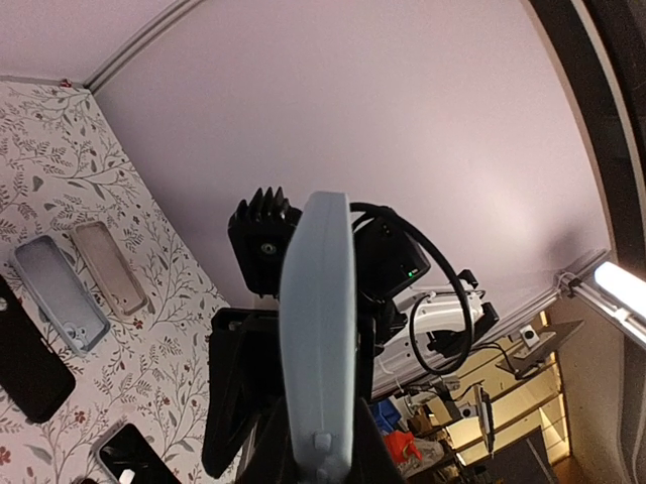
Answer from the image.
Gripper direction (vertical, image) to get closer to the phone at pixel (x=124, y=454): down.
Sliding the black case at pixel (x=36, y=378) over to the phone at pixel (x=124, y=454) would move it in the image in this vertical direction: down.
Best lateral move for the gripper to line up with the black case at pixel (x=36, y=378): left.
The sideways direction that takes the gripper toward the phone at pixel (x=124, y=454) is left.
